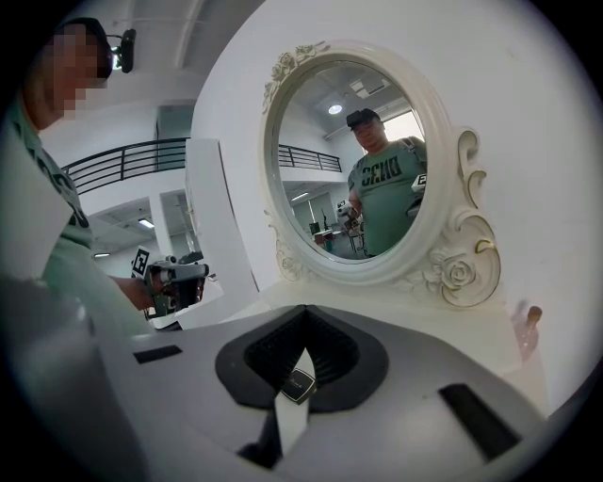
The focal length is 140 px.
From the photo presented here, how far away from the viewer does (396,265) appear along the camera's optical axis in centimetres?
25.4

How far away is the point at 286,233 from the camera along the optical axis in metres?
0.488

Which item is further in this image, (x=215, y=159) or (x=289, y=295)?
(x=215, y=159)

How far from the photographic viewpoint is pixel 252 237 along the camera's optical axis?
843mm

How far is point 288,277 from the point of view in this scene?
0.569 metres

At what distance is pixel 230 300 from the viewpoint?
2.947 feet

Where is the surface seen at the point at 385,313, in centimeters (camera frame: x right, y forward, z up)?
(18.2, 27.0, -17.0)

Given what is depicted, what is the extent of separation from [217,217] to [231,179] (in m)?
0.285

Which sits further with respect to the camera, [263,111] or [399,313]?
[263,111]

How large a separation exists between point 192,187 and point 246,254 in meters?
0.613

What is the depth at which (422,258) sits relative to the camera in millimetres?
222

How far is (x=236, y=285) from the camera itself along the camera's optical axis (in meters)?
0.944

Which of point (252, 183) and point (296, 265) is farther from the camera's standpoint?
point (252, 183)

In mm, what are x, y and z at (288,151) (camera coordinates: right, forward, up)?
(-53, 435, 292)

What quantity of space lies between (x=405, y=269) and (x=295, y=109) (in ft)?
1.774

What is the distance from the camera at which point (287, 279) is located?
23.02 inches

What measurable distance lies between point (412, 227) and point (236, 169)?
3.045 feet
